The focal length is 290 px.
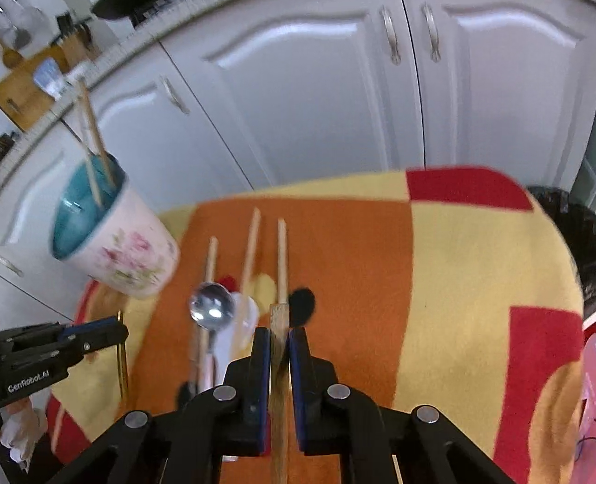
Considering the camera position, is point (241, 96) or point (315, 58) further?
point (241, 96)

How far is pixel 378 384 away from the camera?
0.573ft

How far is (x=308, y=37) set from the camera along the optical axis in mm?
402

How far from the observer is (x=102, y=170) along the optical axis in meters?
0.263

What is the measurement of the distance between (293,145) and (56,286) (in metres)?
0.732

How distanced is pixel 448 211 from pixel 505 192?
7.2cm

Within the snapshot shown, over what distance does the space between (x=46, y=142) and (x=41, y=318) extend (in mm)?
494

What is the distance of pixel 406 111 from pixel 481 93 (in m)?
0.162

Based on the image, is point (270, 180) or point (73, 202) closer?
point (73, 202)

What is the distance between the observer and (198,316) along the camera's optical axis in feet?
0.761

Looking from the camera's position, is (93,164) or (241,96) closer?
(93,164)

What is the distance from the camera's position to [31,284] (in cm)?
49.7

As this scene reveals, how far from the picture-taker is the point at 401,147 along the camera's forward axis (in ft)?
1.848

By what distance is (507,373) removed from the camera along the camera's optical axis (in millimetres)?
144

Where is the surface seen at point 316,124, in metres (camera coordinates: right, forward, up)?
(0.041, 0.562, 0.245)

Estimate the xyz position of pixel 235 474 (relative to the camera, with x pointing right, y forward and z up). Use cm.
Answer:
(-4.3, 15.9, -17.3)

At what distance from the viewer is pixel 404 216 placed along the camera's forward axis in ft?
0.818
